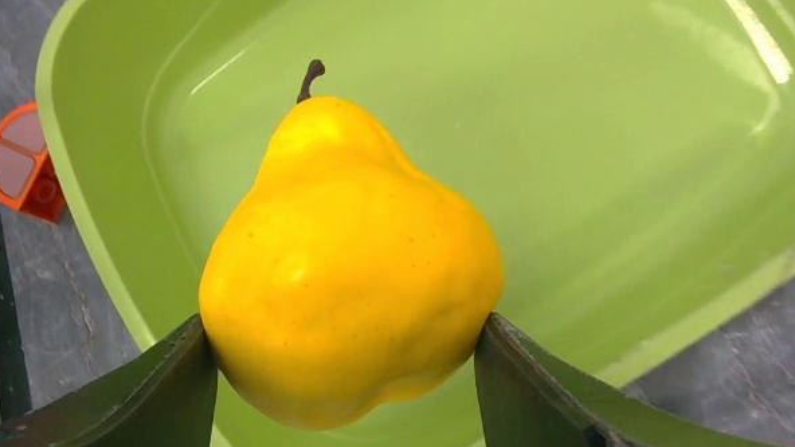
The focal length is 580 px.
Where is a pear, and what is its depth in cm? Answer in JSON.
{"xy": [349, 269], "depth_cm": 11.8}
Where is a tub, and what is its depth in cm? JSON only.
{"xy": [594, 134], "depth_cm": 30.3}
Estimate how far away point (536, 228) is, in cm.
29.9
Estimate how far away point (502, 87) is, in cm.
31.5
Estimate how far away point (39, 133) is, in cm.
31.7
